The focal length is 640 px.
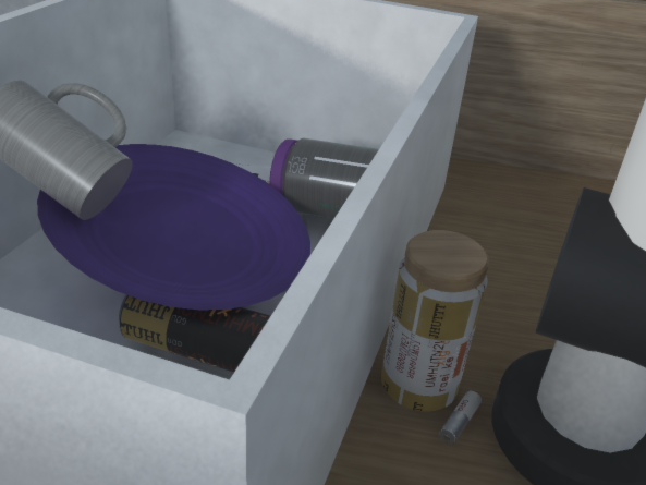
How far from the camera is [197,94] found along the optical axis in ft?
2.84

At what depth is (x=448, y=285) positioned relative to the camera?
441mm

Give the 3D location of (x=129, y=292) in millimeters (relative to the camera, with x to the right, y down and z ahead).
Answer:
(-149, 39, 492)

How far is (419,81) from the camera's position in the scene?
751 mm

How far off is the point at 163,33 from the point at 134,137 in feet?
0.46

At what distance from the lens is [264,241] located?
63.0 cm

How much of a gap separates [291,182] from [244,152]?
8.25 inches

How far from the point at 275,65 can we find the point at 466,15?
244mm

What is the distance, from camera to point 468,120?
0.88m

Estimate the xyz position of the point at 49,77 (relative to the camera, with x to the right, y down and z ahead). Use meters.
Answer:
(-0.275, -0.166, 0.647)

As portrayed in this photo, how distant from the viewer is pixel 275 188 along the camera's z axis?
0.69 meters

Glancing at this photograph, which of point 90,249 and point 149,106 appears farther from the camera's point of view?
point 149,106

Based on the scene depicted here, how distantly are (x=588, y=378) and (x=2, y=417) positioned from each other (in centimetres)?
35.5

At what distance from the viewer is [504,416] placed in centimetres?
48.0

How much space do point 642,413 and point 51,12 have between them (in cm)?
62.6

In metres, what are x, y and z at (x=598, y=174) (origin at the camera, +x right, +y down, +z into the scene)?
(0.389, -0.095, 0.887)

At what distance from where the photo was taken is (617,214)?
15.30 inches

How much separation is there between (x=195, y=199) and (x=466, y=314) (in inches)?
12.64

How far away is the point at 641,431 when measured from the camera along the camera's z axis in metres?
0.45
